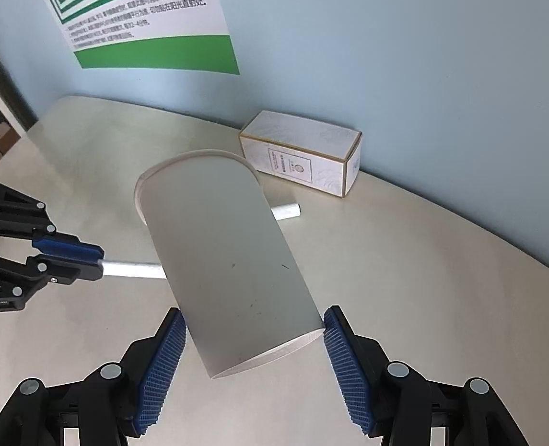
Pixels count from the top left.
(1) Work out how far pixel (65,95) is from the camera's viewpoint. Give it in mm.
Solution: 701 mm
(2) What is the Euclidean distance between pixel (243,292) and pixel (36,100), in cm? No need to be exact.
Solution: 161 cm
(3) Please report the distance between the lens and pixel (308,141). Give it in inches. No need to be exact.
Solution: 10 in
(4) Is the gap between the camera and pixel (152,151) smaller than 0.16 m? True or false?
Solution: False
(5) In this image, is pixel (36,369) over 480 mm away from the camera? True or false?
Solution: False
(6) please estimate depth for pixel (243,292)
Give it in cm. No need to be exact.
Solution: 11 cm
